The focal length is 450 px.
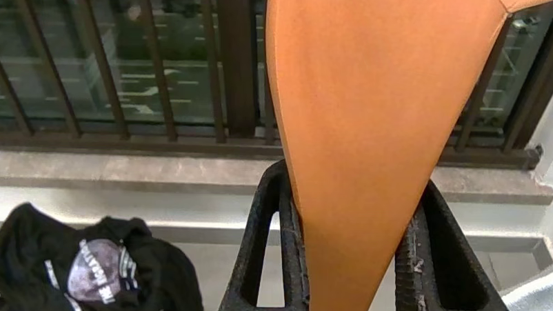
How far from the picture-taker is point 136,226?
3.108 feet

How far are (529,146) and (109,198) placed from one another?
3.696ft

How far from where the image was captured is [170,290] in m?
0.807

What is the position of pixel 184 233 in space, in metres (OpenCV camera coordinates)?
(-0.265, 0.228, 1.310)

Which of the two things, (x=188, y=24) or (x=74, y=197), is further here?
(x=74, y=197)

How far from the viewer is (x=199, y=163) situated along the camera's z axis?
1188 mm

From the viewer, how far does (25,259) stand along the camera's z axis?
2.960 ft

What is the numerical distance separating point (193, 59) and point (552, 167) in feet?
3.004

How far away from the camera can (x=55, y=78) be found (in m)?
1.080

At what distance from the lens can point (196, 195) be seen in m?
1.215

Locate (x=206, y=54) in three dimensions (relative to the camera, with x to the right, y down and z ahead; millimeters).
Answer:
(-156, -229, 1050)

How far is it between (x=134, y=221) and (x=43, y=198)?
438mm

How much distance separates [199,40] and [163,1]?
107 mm

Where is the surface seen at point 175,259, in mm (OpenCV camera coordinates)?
(-194, 202, 870)

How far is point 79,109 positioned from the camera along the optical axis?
1.175 metres

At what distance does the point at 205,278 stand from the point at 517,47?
994 millimetres

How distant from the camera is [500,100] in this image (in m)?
1.122

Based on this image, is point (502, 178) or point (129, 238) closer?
point (129, 238)

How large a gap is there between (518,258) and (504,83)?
1.754 ft

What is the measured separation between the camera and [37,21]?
997 mm

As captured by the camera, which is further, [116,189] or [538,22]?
[116,189]
